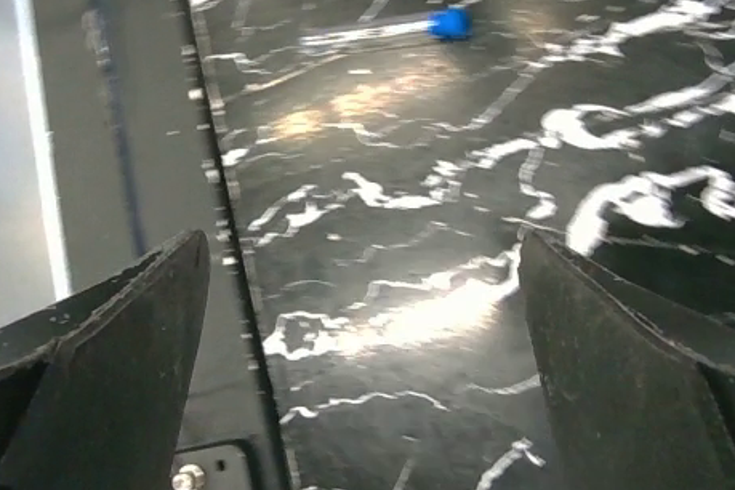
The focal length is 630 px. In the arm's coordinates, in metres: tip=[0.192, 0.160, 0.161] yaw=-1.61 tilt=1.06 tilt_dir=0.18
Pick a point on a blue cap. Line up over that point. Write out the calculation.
Blue cap: pixel (447, 24)
Spot straight below the gripper: (486, 250)
Offset right in the image: about -0.013 m
Offset up in the image: about 0.107 m
Image right, in the arm's axes = (cos(yaw), sin(yaw)) = (cos(-1.61), sin(-1.61)) = (-0.039, -0.999)
Image up, in the arm's axes = (-sin(yaw), cos(yaw)) = (0.999, -0.039)
Move = offset right * image right + offset up * image up = -0.013 * (-0.039, -0.999) + 0.107 * (0.999, -0.039) = (0.107, 0.009) m
Target = tip + move = (0.192, 0.160) + (0.107, 0.009) = (0.299, 0.169) m
Length of the move = sqrt(0.107^2 + 0.009^2) = 0.107 m
Lined up to begin with (within 0.02 m)? 0.107 >= 0.02, so no
